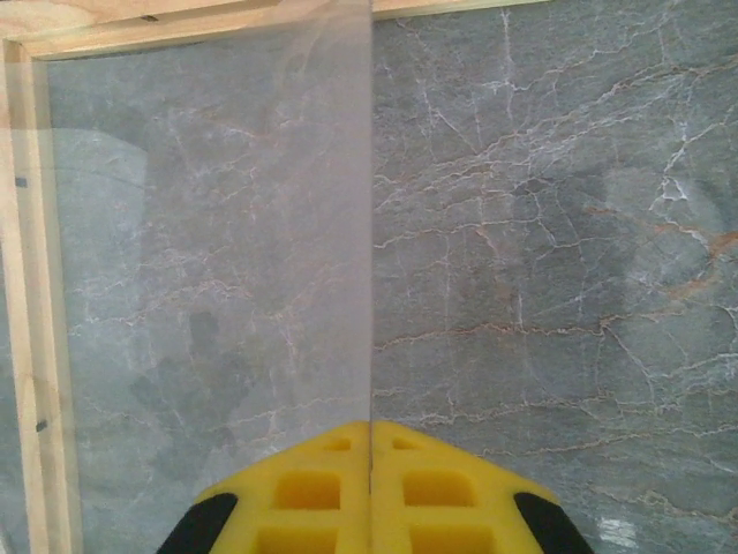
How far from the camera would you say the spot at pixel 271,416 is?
Depth: 19.4 cm.
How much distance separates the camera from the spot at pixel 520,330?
I'd say 15.2 cm.
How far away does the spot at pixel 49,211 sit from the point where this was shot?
Roughly 22.1 cm from the viewpoint.
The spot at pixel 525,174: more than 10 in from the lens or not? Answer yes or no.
no
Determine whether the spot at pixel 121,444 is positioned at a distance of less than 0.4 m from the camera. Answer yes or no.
yes
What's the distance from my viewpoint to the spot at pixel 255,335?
Its depth is about 19.1 cm.
